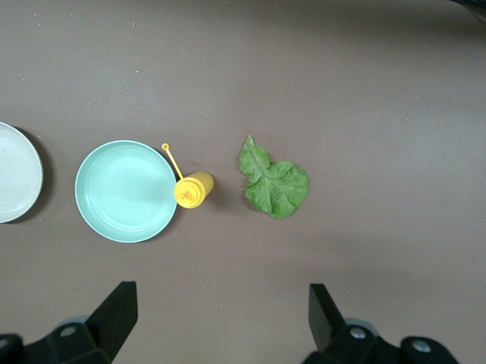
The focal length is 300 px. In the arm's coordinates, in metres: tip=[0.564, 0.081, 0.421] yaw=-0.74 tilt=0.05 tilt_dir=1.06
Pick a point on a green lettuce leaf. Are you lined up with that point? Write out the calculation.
Green lettuce leaf: at (277, 189)
Going straight down, the gripper lands at: (239, 198)
Offset right in the image: about 0.074 m
Offset up in the image: about 0.017 m
Image right, in the arm's axes = (cos(yaw), sin(yaw)) = (cos(-0.74), sin(-0.74)) = (0.738, -0.674)
Image up, in the arm's axes = (-sin(yaw), cos(yaw)) = (0.674, 0.738)
Move = offset right * image right + offset up * image up = 0.074 * (0.738, -0.674) + 0.017 * (0.674, 0.738) = (0.066, -0.037) m
Goal = tip + move = (0.564, 0.081) + (0.066, -0.037) = (0.630, 0.044) m
Length of the move = sqrt(0.066^2 + (-0.037)^2) = 0.076 m
Lined up (within 0.02 m)? 0.076 >= 0.02, so no
